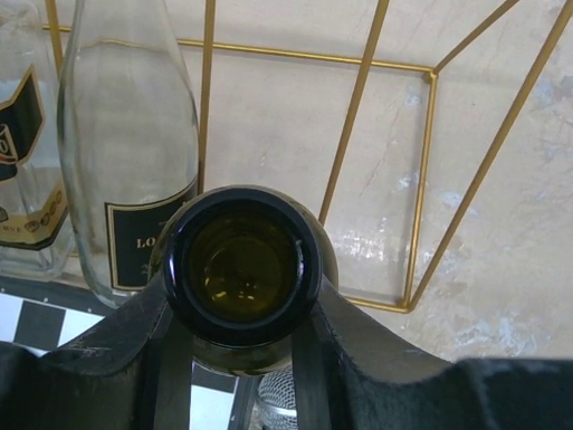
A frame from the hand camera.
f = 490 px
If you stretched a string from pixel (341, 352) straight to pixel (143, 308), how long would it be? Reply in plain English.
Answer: In the real scene, pixel (341, 352) and pixel (143, 308) are separated by 4.3 cm, point to point.
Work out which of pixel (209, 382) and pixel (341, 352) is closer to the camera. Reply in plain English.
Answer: Checking pixel (209, 382) against pixel (341, 352), the one with less depth is pixel (341, 352).
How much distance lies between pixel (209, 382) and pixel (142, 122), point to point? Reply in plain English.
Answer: The distance separating pixel (209, 382) and pixel (142, 122) is roughly 21.8 cm.
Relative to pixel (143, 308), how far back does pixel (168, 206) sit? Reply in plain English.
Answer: The range offset of pixel (168, 206) beyond pixel (143, 308) is 17.9 cm.
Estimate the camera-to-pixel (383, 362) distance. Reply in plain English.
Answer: In camera coordinates, pixel (383, 362) has a depth of 7.4 cm.
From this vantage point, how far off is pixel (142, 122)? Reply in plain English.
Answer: The estimated depth of pixel (142, 122) from the camera is 24.6 cm.
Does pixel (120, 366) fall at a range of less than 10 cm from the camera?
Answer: Yep.
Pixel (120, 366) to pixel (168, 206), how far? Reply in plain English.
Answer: The straight-line distance between pixel (120, 366) and pixel (168, 206) is 21.6 cm.
